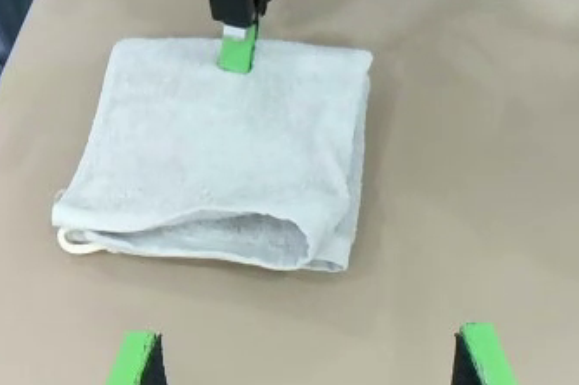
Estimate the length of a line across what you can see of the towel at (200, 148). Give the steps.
Actual size ≈ 19.6 cm
Opposite edges: (90, 139), (362, 162)
Size in pixels = √((362 − 90)² + (162 − 139)²) = 273 px
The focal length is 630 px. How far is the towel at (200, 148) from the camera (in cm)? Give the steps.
Distance from the camera = focal length × actual size ÷ size in pixels = 630 × 19.6 ÷ 273 = 45.2 cm
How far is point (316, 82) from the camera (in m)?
0.46
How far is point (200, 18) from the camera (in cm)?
49.2
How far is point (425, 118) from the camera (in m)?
0.44
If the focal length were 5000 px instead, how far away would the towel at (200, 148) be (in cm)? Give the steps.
Distance from the camera = focal length × actual size ÷ size in pixels = 5000 × 19.6 ÷ 273 = 359.0 cm
